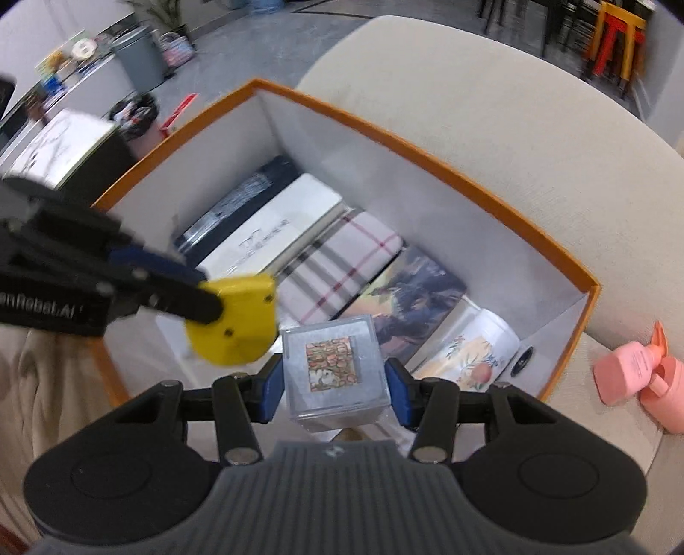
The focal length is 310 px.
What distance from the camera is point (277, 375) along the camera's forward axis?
11.6 centimetres

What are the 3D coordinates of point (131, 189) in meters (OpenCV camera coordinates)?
(-0.146, -0.070, 0.185)

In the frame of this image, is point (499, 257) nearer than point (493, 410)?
No

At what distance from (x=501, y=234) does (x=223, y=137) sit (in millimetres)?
206

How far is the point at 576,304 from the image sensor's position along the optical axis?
0.428 feet

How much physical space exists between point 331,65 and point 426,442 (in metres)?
0.389

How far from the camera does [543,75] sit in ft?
0.823

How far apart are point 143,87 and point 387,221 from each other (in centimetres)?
221.9

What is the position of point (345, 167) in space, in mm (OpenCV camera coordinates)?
(4, -87, 219)

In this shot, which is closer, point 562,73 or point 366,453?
point 366,453

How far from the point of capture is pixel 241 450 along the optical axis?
58 millimetres

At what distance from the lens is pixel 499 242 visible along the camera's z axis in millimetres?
153

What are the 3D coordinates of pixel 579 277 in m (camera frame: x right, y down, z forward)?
(0.112, -0.005, 0.119)

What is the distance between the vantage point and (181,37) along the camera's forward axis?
1.483 metres

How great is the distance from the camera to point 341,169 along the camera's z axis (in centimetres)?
22.6

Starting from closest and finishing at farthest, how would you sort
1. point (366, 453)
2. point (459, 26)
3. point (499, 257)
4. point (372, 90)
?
point (366, 453) < point (499, 257) < point (372, 90) < point (459, 26)

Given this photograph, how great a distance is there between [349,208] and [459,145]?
11.9cm

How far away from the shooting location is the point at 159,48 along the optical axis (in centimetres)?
137.8

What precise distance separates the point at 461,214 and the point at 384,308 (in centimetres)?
8.3

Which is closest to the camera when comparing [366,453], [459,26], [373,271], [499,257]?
[366,453]

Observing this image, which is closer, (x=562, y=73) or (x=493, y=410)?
(x=493, y=410)

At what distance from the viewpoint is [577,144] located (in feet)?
0.762

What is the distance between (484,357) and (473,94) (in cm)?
26.1
